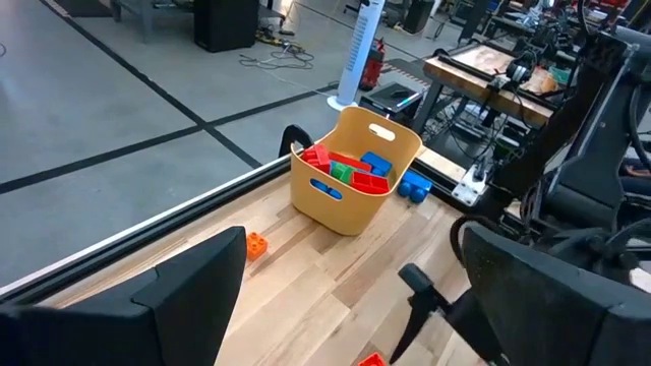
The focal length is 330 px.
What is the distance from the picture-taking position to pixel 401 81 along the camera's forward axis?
352.5 centimetres

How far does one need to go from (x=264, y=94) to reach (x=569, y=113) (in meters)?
2.62

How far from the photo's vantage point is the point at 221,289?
8.6 cm

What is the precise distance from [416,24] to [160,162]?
4701 millimetres

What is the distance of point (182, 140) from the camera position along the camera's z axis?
2096 millimetres

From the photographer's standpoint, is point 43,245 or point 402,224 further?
point 43,245

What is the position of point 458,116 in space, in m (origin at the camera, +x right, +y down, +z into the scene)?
(1.121, -0.597, 2.821)

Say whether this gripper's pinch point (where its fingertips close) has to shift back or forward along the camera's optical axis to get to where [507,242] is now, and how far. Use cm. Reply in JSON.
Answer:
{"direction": "back", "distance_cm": 1.8}

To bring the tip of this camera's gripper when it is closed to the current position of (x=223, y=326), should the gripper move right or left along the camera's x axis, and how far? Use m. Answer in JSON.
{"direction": "left", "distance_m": 0.039}

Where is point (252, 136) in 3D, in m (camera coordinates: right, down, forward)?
(-0.525, -0.345, 2.313)

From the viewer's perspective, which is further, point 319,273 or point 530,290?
point 319,273

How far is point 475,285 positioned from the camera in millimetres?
99

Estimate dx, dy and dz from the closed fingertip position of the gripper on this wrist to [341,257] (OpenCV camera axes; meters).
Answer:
(0.012, 0.100, 0.436)

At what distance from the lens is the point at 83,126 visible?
1973 mm

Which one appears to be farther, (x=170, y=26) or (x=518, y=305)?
(x=170, y=26)

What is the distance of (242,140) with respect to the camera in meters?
2.25

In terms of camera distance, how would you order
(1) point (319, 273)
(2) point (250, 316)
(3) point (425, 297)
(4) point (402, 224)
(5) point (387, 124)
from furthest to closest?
(5) point (387, 124)
(4) point (402, 224)
(1) point (319, 273)
(2) point (250, 316)
(3) point (425, 297)

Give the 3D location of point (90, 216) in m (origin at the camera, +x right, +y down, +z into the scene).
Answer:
(-1.100, 0.140, 1.512)

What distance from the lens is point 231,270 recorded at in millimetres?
92

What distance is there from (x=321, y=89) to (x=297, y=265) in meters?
2.90

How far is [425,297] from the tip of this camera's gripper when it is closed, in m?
0.28

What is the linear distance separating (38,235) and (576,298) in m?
1.84

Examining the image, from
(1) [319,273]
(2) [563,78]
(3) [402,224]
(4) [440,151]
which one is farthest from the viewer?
(4) [440,151]

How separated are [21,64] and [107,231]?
5.931ft

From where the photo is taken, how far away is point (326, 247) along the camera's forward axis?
55.3 cm

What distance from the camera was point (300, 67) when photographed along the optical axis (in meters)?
3.52

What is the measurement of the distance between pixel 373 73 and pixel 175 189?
2.32 metres
